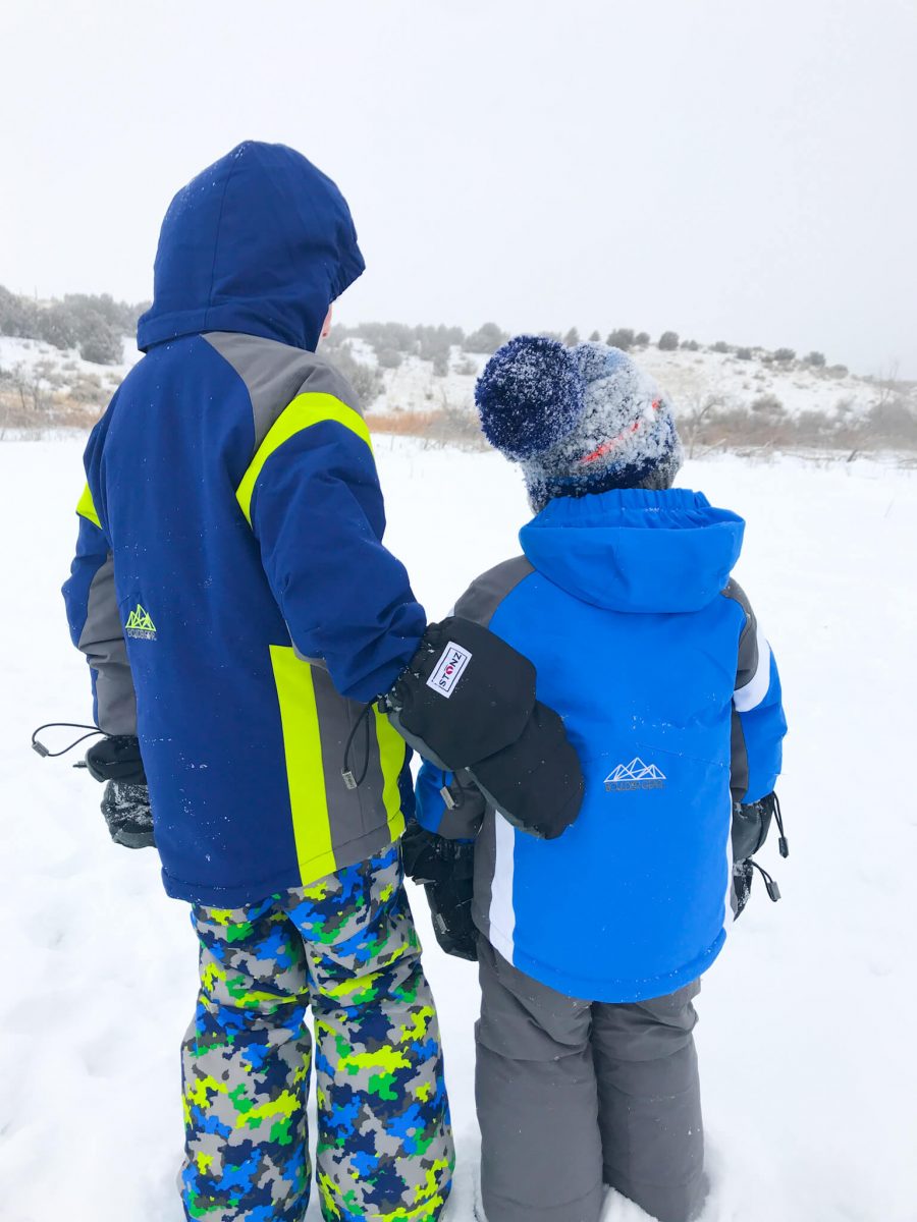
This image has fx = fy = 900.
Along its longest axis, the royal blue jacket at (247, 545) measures 68 cm.
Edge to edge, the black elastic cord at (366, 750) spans 2 cm.
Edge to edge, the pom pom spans 11 cm.
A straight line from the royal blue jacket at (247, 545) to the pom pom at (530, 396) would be 29 cm long.
